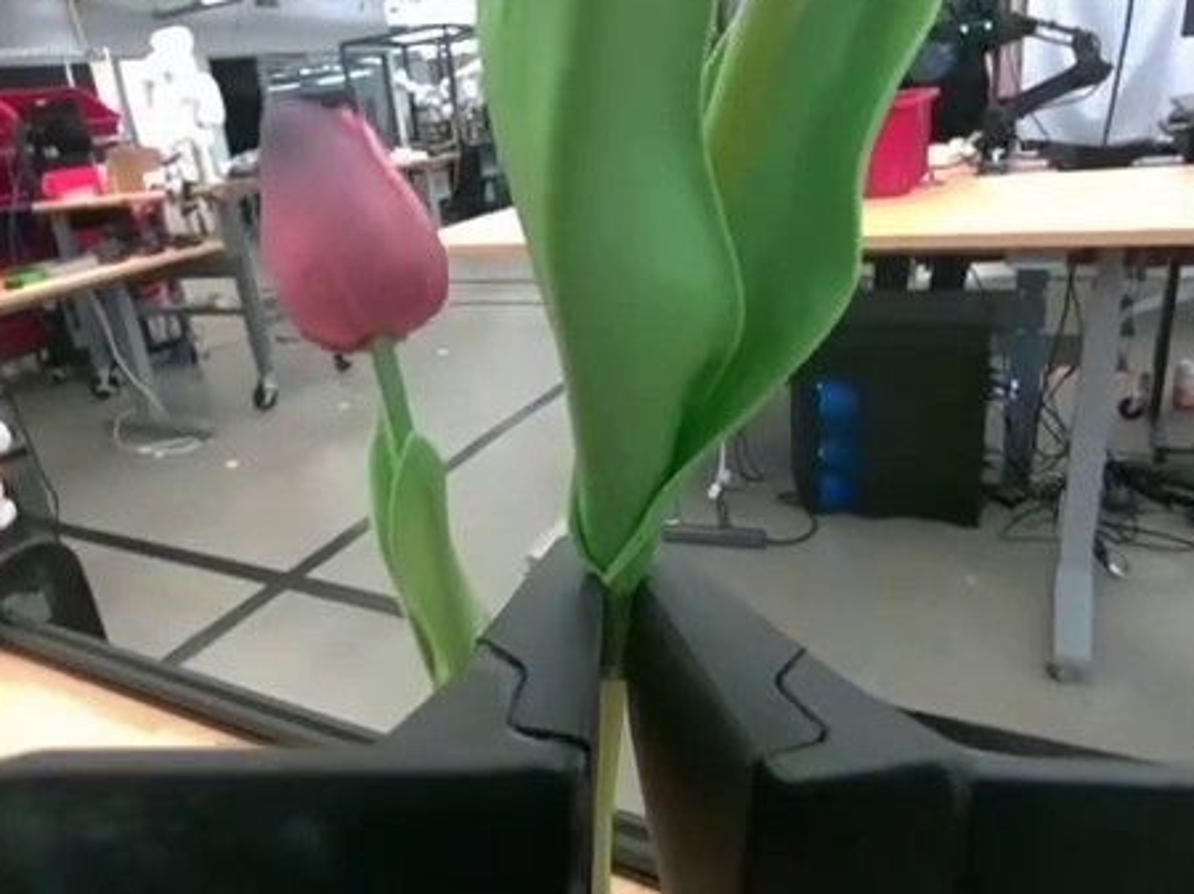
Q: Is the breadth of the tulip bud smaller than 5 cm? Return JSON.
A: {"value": true}
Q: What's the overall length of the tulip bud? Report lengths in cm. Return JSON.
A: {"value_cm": 4.3}
